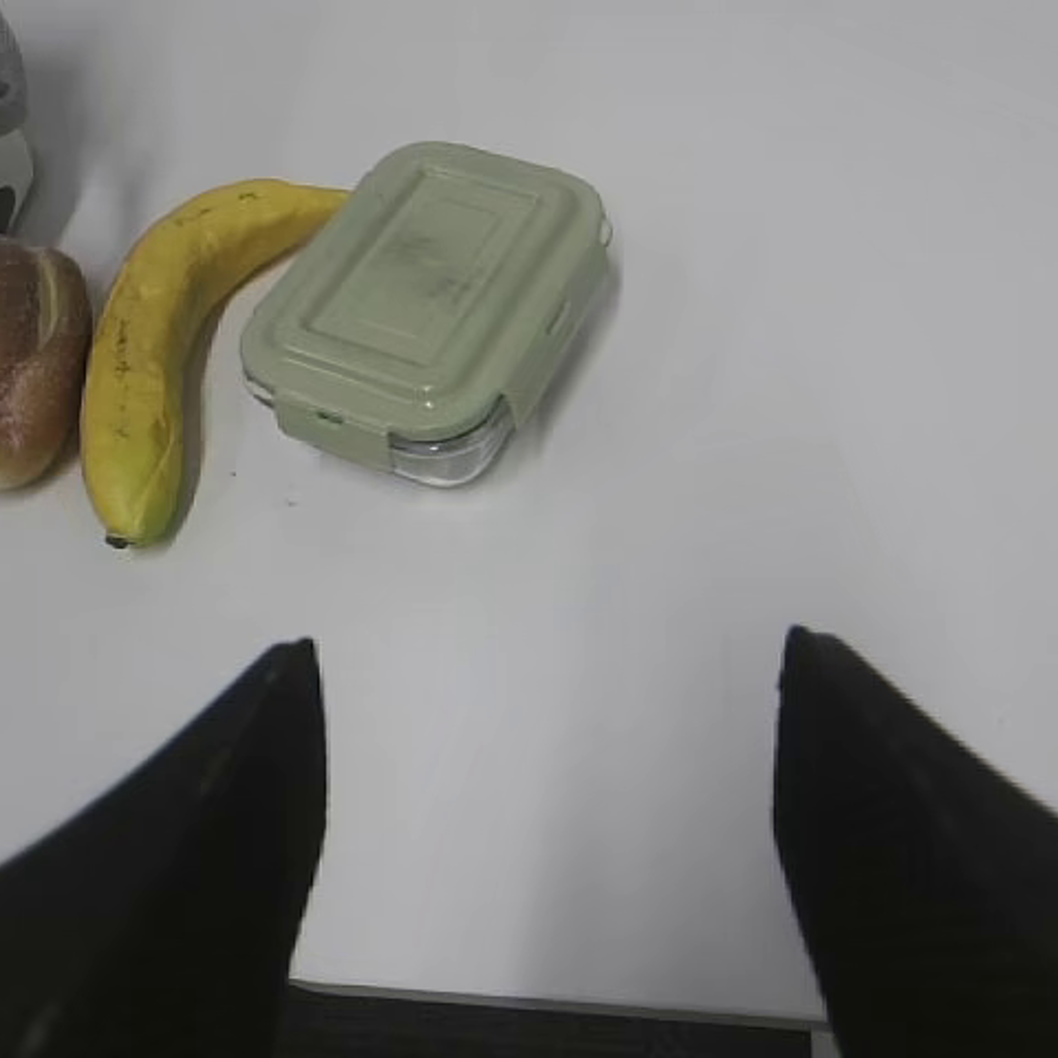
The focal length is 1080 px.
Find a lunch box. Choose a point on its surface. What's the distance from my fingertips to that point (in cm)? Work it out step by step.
Where the fingertips would meet: pixel (548, 715), depth ≈ 12.1 cm
Lunch box: pixel (433, 300), depth ≈ 39.7 cm
Forward = object depth - fingertip depth = 39.7 - 12.1 = 27.6 cm
Right of the fingertips ≈ -4.5 cm
Down from the fingertips ≈ -9.4 cm
Total distance = √(forward² + right² + down²) = √(27.6² + (-4.5)² + (-9.4)²) = 29.5 cm
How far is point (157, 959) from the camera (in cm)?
7.3
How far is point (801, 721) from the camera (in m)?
0.109
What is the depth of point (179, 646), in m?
0.391
